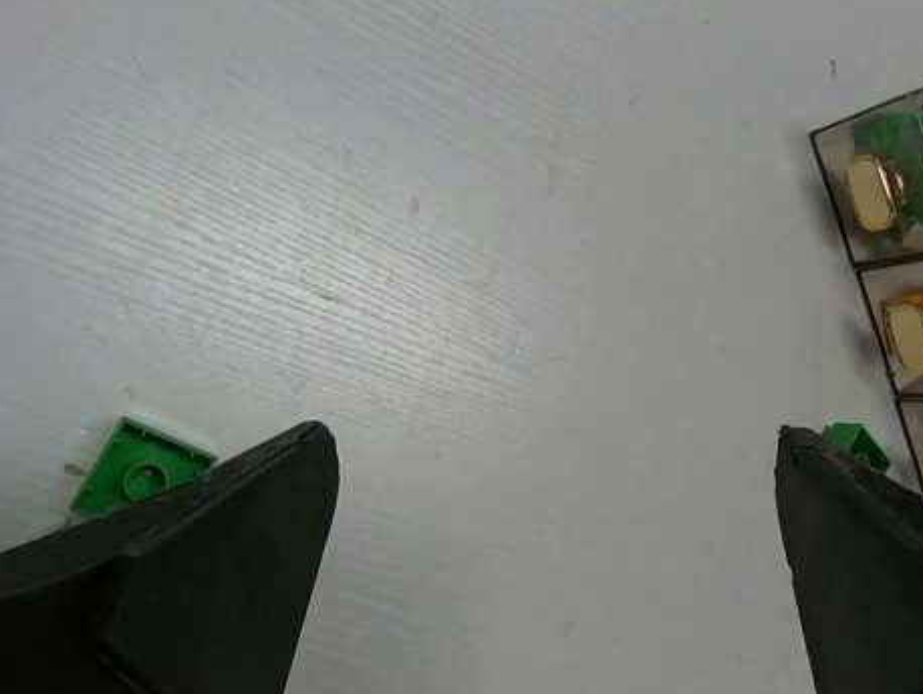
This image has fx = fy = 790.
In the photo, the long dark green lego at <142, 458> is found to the left of the gripper.
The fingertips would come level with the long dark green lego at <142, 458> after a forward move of 0.051 m.
